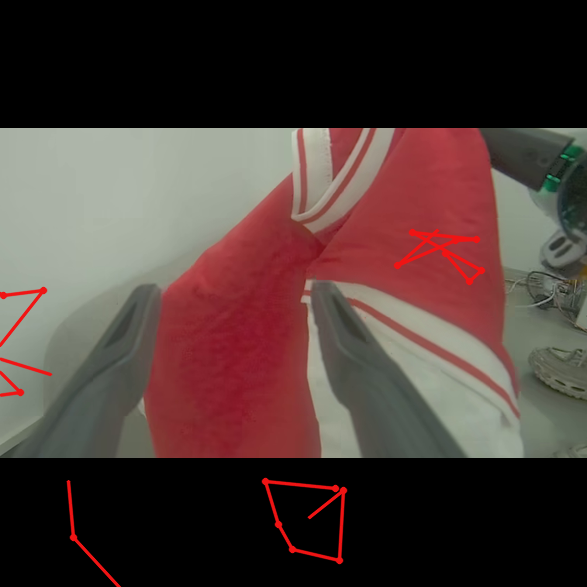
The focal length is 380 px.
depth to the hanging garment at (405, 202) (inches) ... 7.0
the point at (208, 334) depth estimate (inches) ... 8.8
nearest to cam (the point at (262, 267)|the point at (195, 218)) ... point at (262, 267)
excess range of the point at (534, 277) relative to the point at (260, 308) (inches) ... 48.1
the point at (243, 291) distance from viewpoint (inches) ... 8.7
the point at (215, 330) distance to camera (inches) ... 8.9
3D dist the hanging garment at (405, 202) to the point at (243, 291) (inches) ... 3.9
